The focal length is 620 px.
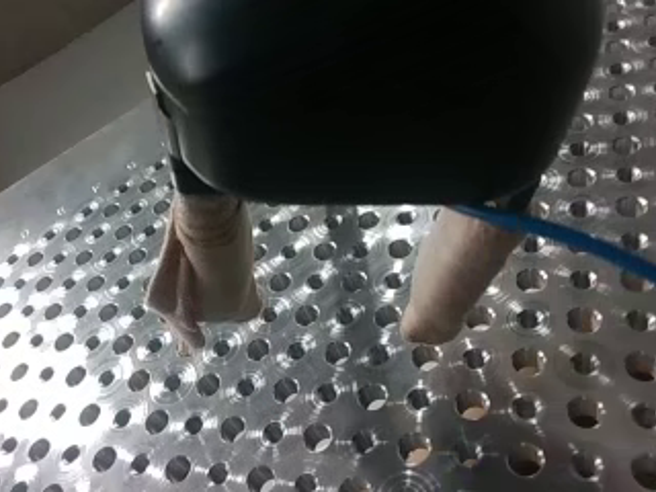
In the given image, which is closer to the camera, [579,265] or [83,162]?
[579,265]

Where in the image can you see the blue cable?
(599, 251)

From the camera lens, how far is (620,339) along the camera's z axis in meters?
0.17

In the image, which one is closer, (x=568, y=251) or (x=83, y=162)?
(x=568, y=251)

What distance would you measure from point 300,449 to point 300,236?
85 millimetres

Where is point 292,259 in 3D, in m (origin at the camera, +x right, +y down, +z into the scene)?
(-0.013, 0.005, 0.229)

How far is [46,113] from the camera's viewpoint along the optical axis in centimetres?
192.5

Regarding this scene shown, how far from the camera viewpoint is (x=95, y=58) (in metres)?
2.08

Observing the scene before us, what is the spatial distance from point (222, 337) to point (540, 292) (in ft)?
0.34

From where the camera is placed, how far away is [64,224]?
0.29m

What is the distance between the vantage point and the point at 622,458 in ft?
0.50

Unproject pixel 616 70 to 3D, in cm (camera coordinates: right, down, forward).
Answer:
(10.9, -6.6, 24.4)

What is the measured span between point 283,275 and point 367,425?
6.9cm

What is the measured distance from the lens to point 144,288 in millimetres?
246

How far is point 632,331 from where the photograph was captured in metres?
0.17

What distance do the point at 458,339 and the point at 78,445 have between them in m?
0.13

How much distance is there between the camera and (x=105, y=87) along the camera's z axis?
1.91 metres
